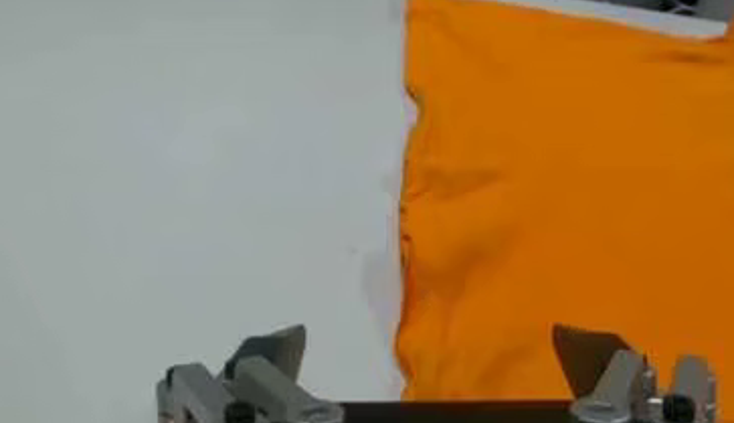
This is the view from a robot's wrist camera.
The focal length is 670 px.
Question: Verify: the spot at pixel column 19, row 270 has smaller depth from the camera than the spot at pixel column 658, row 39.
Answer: yes

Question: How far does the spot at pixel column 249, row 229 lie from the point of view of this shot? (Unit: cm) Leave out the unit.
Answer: 31.5

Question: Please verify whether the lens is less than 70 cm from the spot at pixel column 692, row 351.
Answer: yes

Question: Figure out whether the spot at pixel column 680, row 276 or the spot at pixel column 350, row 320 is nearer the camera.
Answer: spot at pixel column 350, row 320

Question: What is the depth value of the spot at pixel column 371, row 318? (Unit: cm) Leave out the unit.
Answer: 28.2

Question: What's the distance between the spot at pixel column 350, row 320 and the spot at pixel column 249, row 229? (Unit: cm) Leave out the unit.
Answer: 7.0

